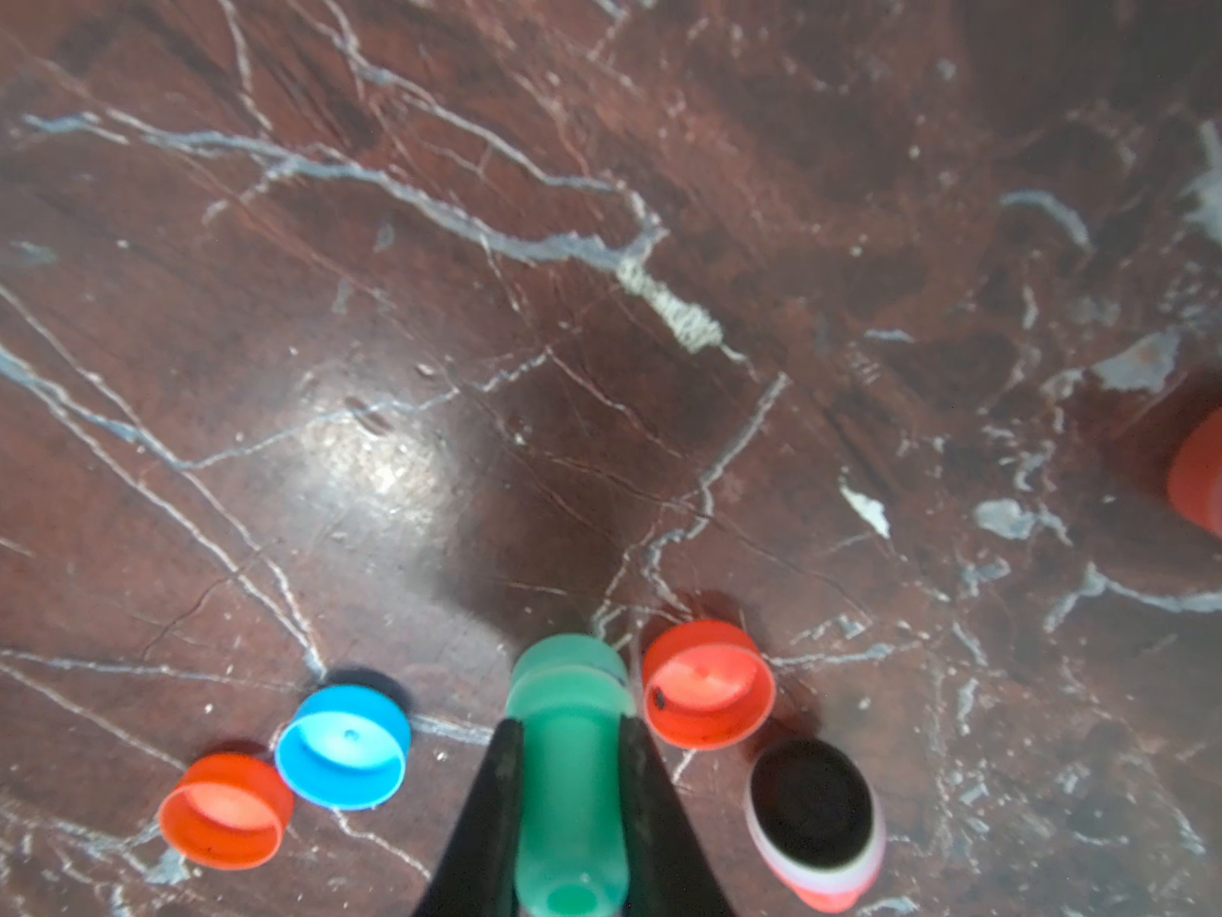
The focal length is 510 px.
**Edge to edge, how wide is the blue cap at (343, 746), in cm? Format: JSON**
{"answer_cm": 2.7}

